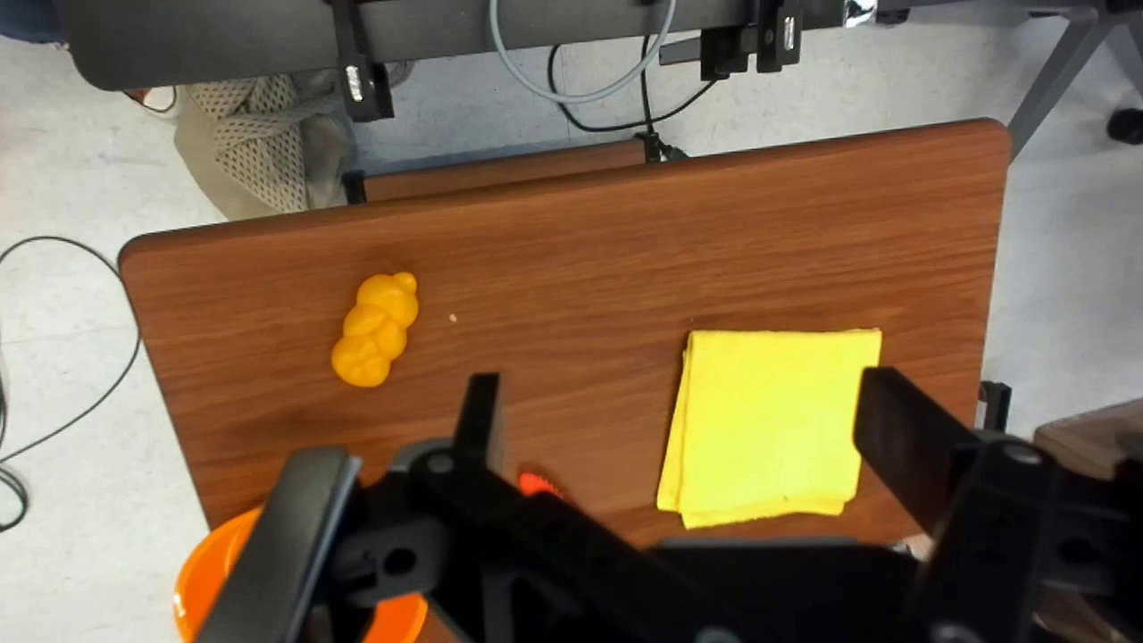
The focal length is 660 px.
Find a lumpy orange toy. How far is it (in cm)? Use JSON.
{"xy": [382, 315], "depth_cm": 41.9}
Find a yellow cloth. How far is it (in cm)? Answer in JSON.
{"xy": [763, 461], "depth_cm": 53.7}
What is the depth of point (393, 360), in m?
0.458
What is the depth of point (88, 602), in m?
1.342
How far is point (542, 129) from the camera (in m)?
1.158
